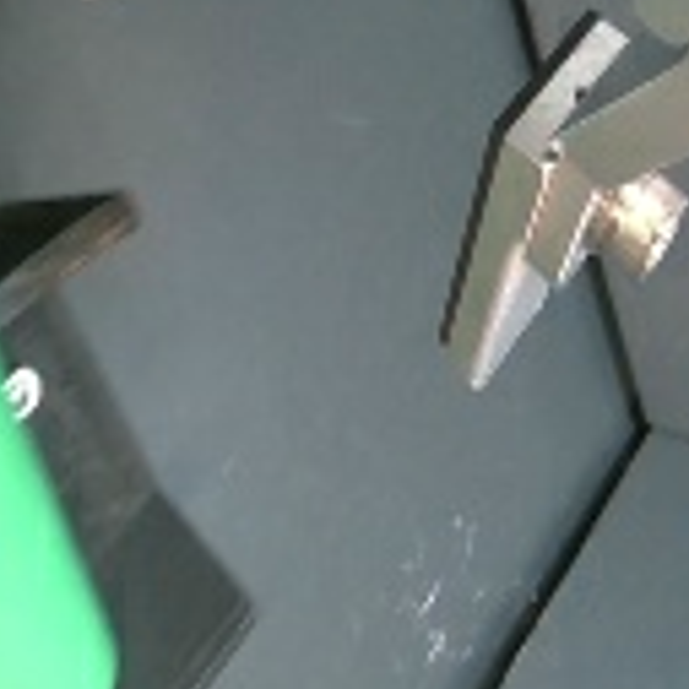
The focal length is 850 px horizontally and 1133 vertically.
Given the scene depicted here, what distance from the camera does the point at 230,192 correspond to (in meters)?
0.267

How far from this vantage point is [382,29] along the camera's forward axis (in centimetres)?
30.5

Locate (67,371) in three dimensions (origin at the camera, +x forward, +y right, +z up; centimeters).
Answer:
(22.8, -7.7, -0.6)

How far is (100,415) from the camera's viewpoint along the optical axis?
0.773 ft

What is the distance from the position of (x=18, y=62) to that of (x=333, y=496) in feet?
0.502

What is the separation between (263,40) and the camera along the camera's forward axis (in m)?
0.272

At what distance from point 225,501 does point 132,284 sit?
0.205 feet

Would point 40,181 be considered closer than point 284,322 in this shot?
Yes

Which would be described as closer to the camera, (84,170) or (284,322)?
(84,170)

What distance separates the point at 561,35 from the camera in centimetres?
34.6

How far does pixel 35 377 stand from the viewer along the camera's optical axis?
0.729 feet

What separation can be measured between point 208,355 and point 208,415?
1.4 cm

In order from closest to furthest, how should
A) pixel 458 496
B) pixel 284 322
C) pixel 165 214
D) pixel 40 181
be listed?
pixel 40 181, pixel 165 214, pixel 284 322, pixel 458 496

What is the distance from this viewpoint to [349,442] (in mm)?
306

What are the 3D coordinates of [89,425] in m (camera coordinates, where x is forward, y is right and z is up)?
(0.234, -0.072, -0.017)

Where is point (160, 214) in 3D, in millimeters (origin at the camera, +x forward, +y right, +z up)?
(252, -56, 30)

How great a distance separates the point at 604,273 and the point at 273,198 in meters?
0.173

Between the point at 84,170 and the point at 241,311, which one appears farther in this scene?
the point at 241,311

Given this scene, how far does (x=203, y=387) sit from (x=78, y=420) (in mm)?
45

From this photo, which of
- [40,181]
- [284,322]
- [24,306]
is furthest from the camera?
[284,322]

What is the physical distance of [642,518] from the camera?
39.2 centimetres

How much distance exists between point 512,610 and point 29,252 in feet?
0.857

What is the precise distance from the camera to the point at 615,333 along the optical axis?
0.406 m
